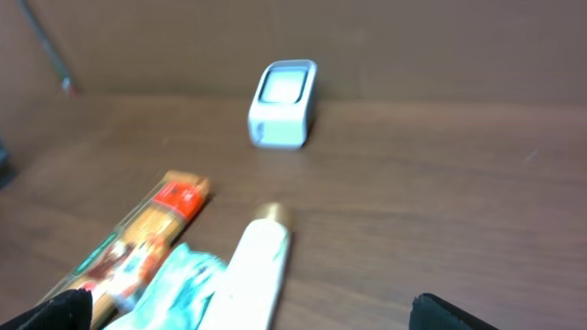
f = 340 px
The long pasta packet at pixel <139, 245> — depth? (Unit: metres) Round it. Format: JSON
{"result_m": 0.37}
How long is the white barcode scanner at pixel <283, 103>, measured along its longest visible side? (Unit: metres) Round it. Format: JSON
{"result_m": 0.15}
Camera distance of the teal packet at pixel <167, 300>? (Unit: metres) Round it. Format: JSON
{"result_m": 0.33}
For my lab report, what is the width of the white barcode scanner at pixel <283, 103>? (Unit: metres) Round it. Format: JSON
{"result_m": 0.09}
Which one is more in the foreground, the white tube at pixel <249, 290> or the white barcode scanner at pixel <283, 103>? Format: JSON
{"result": "white tube"}
